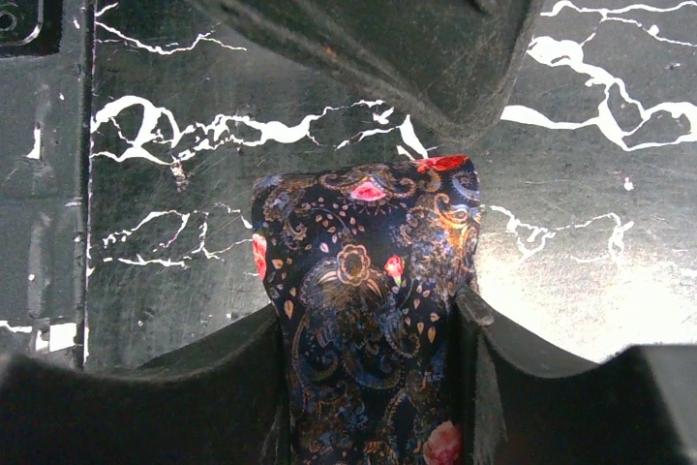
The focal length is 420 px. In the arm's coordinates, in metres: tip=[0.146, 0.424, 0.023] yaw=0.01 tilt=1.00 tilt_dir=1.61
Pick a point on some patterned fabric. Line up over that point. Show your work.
Patterned fabric: at (365, 236)
Where the gripper would land: (379, 286)
Offset right in the picture ~ 0.001 m
Offset up in the picture ~ 0.012 m
Picture right, in the arm's axes = (cos(yaw), sin(yaw)) = (cos(0.01), sin(0.01)) = (1.000, 0.010)
Picture up, in the arm's axes = (-sin(yaw), cos(yaw)) = (-0.010, 1.000)
Move = offset right * picture right + offset up * picture up = 0.001 * (1.000, 0.010) + 0.012 * (-0.010, 1.000) = (0.001, 0.012) m
Target = tip + move = (0.146, 0.424) + (0.001, 0.012) = (0.147, 0.436) m
Length of the move = sqrt(0.001**2 + 0.012**2) = 0.012 m
Lined up before moving (within 0.02 m)? 0.012 < 0.02, so yes
